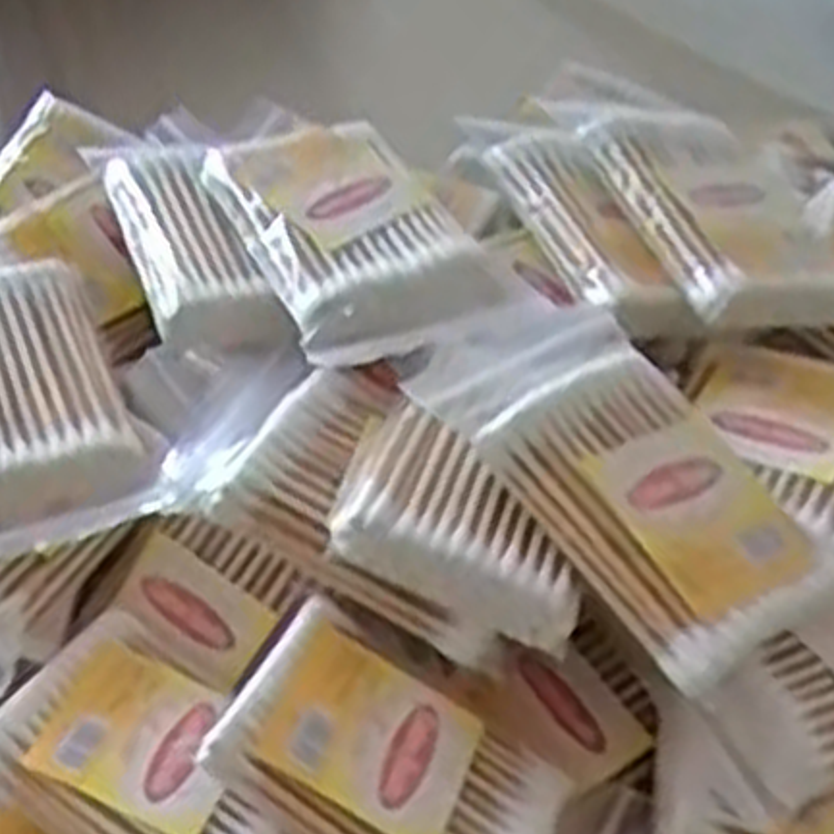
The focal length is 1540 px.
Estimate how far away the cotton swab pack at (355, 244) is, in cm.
40.6
